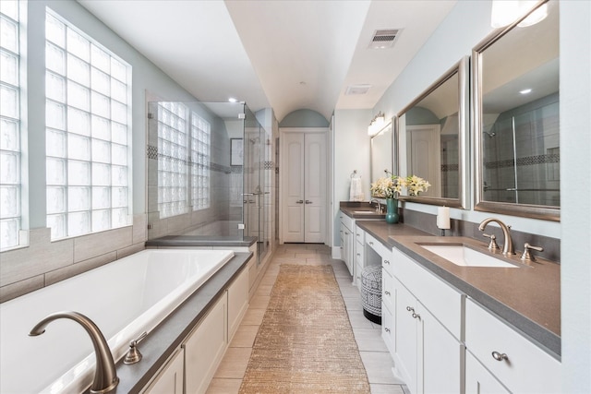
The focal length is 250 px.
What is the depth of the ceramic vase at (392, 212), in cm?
264.1
